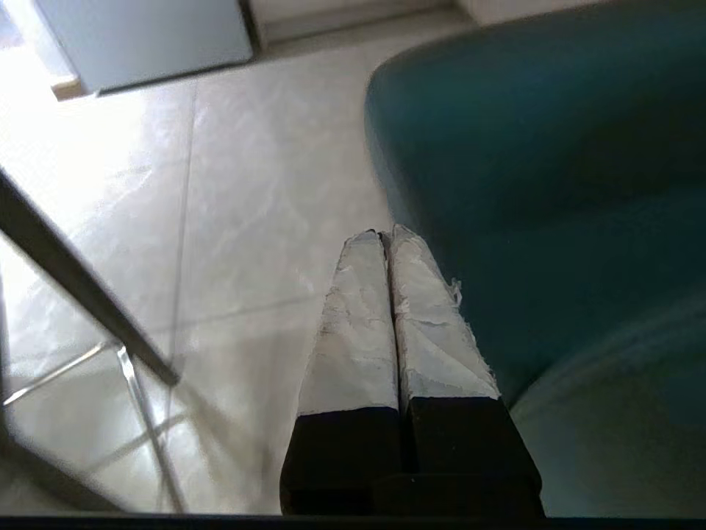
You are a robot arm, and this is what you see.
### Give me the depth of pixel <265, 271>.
The depth is 1080 millimetres.

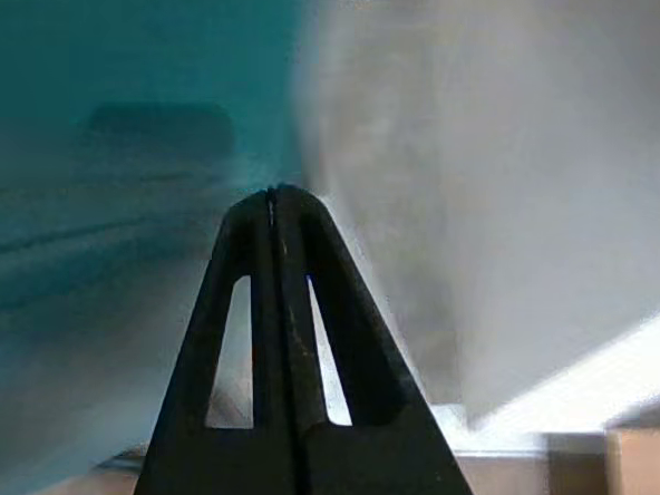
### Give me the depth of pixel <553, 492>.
The depth is 792 millimetres.

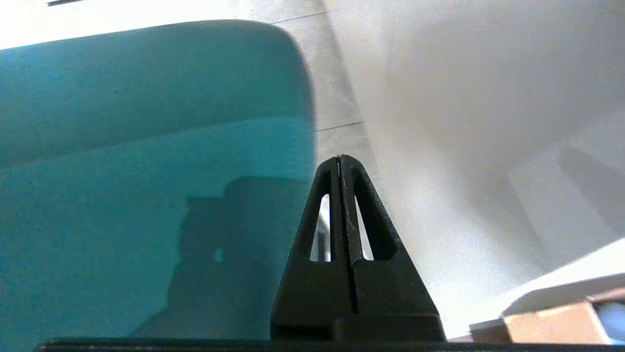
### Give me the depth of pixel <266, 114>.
The depth is 239 millimetres.

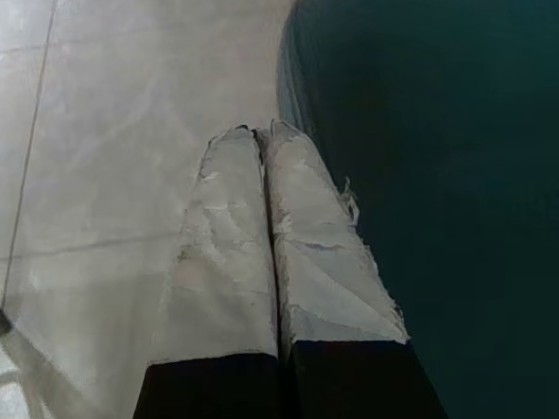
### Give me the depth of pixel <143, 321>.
The depth is 884 millimetres.

